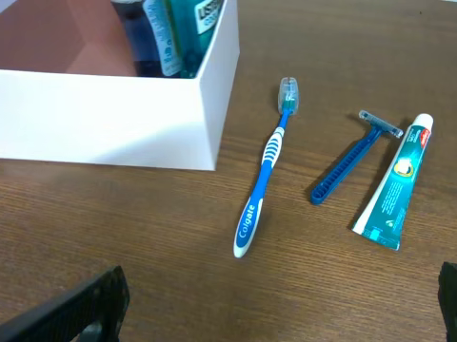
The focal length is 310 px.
Is the blue-and-white toothpaste tube at pixel (378, 224) leftward or rightward of the gripper? Tell me briefly.
Right for the blue-and-white toothpaste tube at pixel (378, 224).
fingertips—the toothbrush at pixel (289, 90) distance? Tell me briefly.
About 24.0 cm from the toothbrush at pixel (289, 90).
Operator question: is the blue razor at pixel (338, 174) to the gripper's left in this view? Answer yes or no.
No.
How far in the gripper's pointing direction does the blue razor at pixel (338, 174) lie beyond the fingertips? Tell me briefly.
16.7 cm.
Teleop check — nudging the hand 20 cm forward, would it still be short of the blue-and-white toothpaste tube at pixel (378, 224)? Answer yes or no.
No.
